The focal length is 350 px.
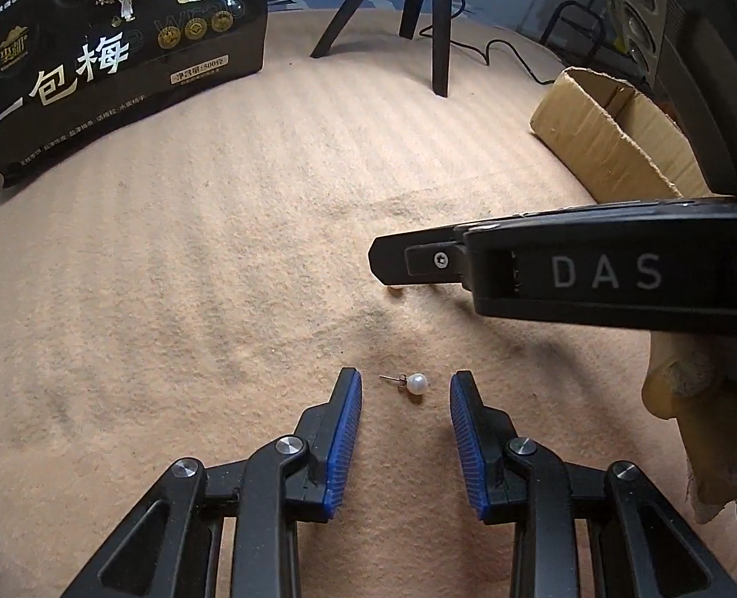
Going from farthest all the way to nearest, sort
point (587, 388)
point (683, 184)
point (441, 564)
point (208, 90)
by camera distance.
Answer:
1. point (683, 184)
2. point (208, 90)
3. point (587, 388)
4. point (441, 564)

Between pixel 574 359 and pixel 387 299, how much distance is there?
0.322 ft

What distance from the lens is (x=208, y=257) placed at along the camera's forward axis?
0.147 metres

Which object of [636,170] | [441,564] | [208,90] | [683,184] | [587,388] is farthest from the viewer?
[683,184]

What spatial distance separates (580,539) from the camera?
109mm

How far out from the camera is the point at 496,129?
0.238 metres

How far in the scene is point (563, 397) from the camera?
141 millimetres

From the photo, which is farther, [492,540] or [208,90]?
[208,90]

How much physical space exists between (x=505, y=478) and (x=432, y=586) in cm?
7.5

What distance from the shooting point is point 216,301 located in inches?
5.46

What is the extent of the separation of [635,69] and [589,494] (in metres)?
3.251

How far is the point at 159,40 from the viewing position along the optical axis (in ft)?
0.504

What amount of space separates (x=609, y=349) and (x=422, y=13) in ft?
1.597

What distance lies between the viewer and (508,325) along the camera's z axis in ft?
0.506

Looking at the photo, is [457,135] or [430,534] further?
[457,135]

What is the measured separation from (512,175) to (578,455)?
0.177 meters

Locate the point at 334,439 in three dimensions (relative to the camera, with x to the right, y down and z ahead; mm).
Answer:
(-9, 37, 86)

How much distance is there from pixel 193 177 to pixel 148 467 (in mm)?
146

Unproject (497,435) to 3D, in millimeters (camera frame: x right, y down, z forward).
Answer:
(33, 36, 81)

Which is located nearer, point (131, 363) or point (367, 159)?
point (131, 363)

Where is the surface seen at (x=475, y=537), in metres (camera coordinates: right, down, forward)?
(0.039, 0.093, 0.108)

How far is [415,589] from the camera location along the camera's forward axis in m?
0.096

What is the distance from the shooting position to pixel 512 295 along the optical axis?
70 millimetres
